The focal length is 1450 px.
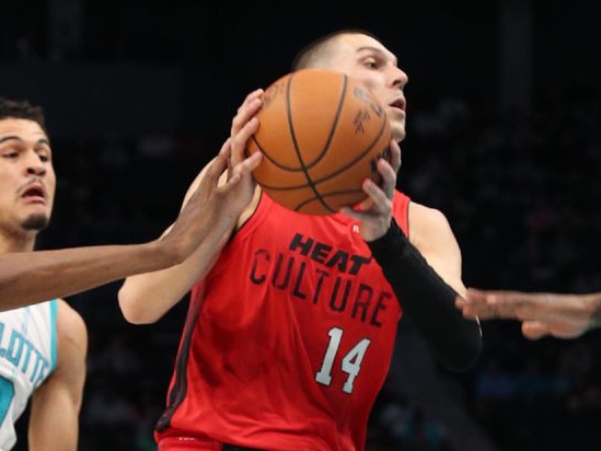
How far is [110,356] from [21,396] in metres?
11.7

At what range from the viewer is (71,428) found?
5.33 meters

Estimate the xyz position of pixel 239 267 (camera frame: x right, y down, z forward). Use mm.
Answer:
(-181, 125, 4275)

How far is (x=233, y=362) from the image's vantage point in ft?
13.9

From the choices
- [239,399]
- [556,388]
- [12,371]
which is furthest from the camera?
[556,388]

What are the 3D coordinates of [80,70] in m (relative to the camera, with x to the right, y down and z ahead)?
(-3.03, -2.13, 19.82)

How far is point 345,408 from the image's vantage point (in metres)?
4.32

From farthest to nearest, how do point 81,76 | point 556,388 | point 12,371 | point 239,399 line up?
point 81,76 > point 556,388 > point 12,371 > point 239,399

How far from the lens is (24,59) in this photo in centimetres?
1980

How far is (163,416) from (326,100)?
1130 mm

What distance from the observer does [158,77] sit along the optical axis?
796 inches

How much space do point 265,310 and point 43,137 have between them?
1.61m

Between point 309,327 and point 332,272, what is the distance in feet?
0.63

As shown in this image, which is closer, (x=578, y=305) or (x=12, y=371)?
(x=578, y=305)

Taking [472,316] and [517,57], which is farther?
[517,57]

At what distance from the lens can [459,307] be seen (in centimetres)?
390

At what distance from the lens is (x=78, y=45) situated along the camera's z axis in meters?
20.5

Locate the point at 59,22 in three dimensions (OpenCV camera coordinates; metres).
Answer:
(-3.44, -2.90, 20.57)

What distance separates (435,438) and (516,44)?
26.1ft

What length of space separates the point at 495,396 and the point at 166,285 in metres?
13.1

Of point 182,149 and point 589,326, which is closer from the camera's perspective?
point 589,326

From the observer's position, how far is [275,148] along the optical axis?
3.81 m

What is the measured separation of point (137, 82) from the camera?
20085mm
